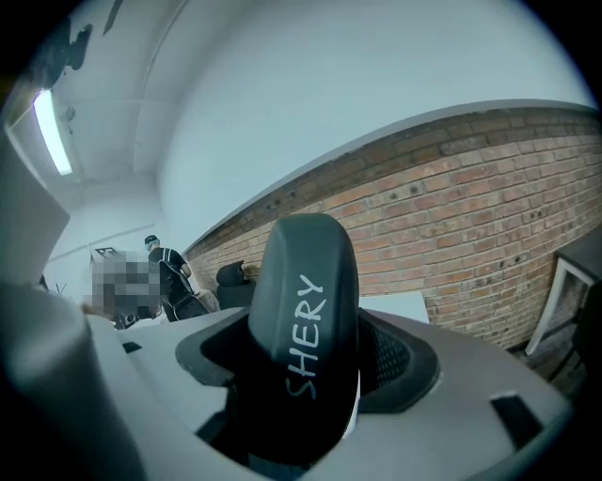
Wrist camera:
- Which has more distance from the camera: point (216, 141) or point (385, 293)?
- point (216, 141)
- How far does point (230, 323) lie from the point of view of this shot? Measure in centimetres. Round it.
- roughly 6 centimeters
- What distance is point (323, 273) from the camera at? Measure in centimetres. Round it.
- roughly 7 centimeters
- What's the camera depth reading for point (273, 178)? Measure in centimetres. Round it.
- roughly 61 centimeters
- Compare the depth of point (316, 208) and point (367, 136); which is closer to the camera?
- point (367, 136)
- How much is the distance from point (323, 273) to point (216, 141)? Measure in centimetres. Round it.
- roughly 110 centimeters
